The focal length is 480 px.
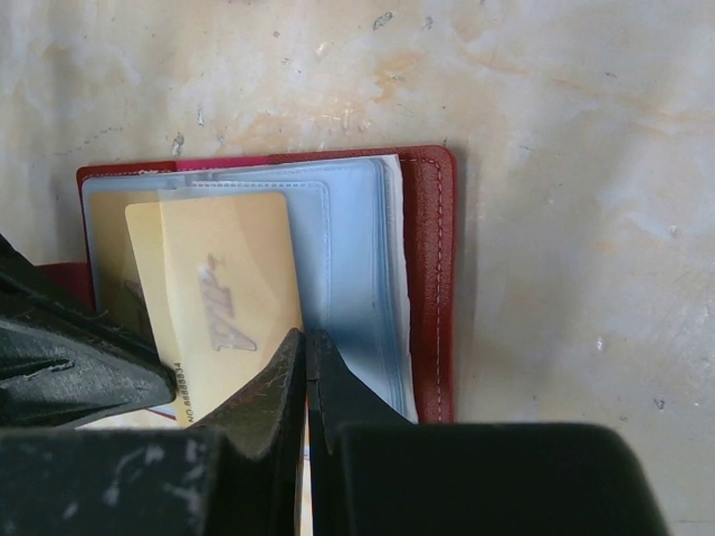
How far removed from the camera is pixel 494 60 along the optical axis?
0.120 m

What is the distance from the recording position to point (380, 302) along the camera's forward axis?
13.6cm

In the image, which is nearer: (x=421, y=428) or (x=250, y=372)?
(x=421, y=428)

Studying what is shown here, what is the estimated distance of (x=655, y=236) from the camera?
0.113 m

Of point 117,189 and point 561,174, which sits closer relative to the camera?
point 561,174

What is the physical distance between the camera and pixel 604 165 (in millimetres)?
114

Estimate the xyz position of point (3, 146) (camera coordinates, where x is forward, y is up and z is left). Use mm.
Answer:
(224, 60, 174)

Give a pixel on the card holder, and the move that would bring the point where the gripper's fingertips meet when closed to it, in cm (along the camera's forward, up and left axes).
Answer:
[429,279], offset (-1.5, 1.8, -3.4)

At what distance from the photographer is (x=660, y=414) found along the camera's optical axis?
0.119m

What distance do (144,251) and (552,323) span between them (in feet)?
0.396

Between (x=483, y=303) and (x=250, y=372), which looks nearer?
(x=483, y=303)

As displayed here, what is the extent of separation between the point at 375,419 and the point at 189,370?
0.099 metres

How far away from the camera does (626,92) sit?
110 millimetres

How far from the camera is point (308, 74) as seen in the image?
0.143m

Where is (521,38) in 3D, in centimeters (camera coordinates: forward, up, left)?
(11.7, 5.4, -3.9)

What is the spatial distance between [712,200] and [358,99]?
8.8cm

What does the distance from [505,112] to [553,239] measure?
3.3 cm

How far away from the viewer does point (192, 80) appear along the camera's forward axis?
16.3 centimetres
